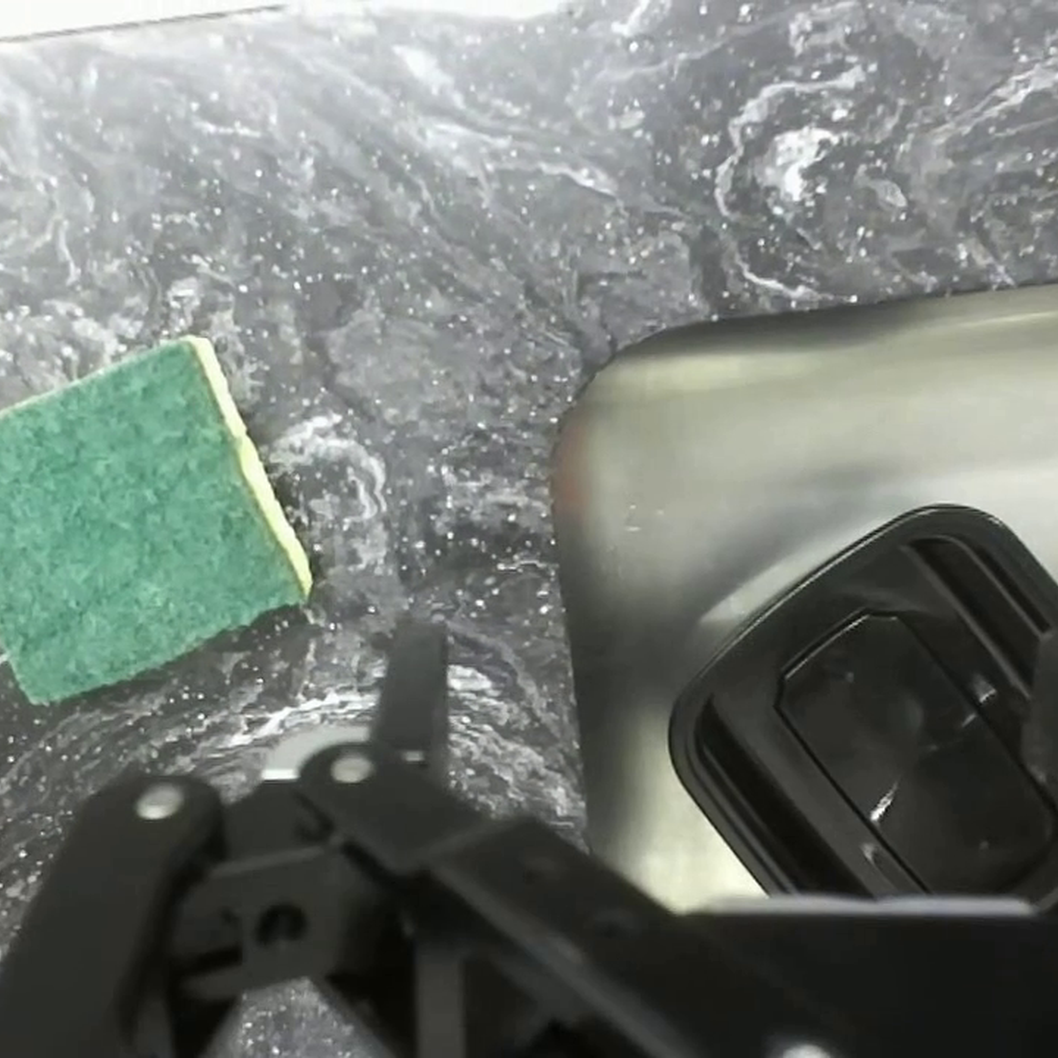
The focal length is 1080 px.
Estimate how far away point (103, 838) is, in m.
0.10
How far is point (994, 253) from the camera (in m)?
0.27
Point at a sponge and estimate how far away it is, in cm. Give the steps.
Position in the image: (108, 522)
Opposite edges: (49, 393), (170, 660)
Size in pixels = √((170 - 49)² + (660 - 393)²) = 293 px
Actual size ≈ 7.1 cm
Distance from the camera = focal length · actual size / size in pixels = 1080 · 7.1 / 293 = 26.2 cm
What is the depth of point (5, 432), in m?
0.26
